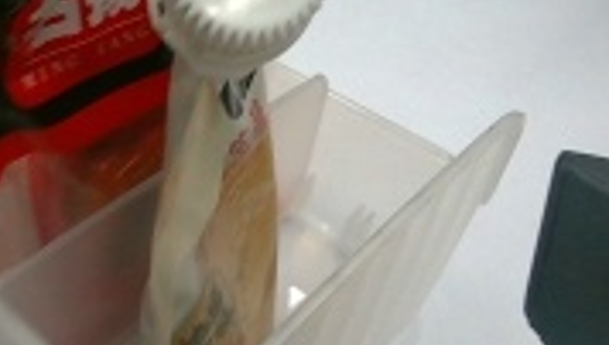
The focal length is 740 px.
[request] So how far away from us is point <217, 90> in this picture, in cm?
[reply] Approximately 12.0 centimeters.
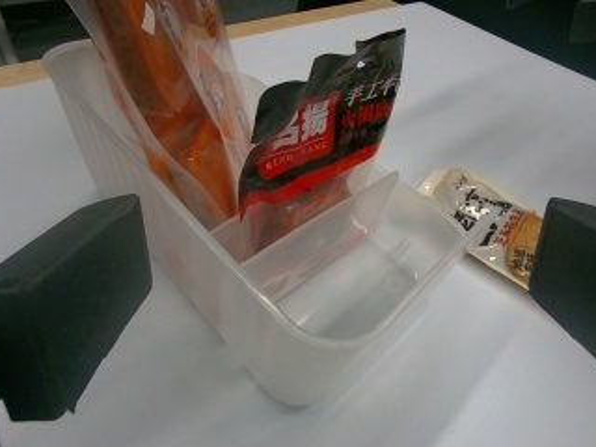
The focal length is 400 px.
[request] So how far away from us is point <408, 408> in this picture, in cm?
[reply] Approximately 20.8 centimeters.
